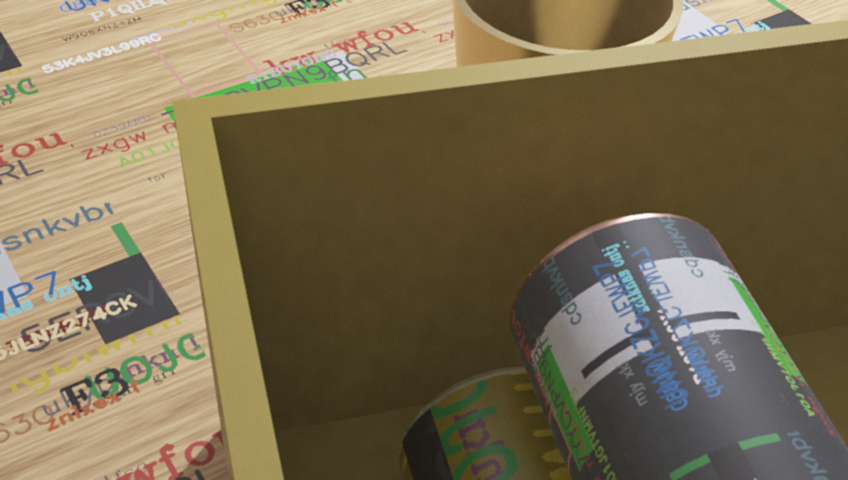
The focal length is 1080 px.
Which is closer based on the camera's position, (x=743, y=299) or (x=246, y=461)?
(x=246, y=461)

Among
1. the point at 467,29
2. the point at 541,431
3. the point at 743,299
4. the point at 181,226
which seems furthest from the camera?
the point at 181,226

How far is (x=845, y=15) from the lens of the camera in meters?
0.500

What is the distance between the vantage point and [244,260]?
0.870 feet

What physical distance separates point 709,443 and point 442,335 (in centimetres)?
11.7

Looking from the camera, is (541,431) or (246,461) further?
(541,431)

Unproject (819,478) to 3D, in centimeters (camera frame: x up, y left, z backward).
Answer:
(-4.3, -7.1, -19.4)

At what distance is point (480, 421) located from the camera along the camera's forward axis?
259 mm

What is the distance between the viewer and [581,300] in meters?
0.230

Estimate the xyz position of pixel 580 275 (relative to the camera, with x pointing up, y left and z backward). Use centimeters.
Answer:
(-0.8, -3.4, -23.3)

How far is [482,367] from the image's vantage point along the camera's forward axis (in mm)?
321

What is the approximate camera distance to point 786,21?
0.494 meters

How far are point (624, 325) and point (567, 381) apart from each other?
0.67 inches

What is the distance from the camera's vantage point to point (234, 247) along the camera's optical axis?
20.5cm

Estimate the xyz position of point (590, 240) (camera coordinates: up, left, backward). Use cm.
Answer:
(0.0, -3.6, -23.6)

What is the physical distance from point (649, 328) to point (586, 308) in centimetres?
1.5

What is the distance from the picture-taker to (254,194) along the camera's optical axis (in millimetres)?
251

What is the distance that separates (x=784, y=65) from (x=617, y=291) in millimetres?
83

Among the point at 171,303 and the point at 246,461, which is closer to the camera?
the point at 246,461

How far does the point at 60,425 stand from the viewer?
1.045 feet

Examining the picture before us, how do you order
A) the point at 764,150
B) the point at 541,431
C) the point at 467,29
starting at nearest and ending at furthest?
1. the point at 541,431
2. the point at 764,150
3. the point at 467,29

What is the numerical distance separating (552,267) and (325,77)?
0.232 metres

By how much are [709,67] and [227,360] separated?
0.142 m
